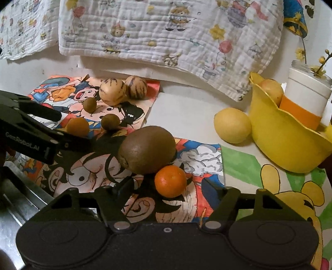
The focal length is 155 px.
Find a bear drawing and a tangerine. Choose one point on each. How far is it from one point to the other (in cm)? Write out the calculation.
Bear drawing: at (290, 199), depth ≈ 16.4 cm
Tangerine: at (170, 181), depth ≈ 14.9 cm
Gap in the image plane ≈ 18.4 cm
Depth gap = 16.4 − 14.9 = 1.5 cm
Straight-line distance = √(gap in the image plane² + depth gap²) = √(18.4² + 1.5²) = 18.5 cm
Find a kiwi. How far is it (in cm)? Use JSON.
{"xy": [148, 149], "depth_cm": 14.8}
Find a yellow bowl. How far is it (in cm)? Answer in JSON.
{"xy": [278, 141], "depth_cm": 17.7}
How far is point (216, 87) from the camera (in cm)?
28.9
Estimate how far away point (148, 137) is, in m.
0.154
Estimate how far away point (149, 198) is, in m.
0.157
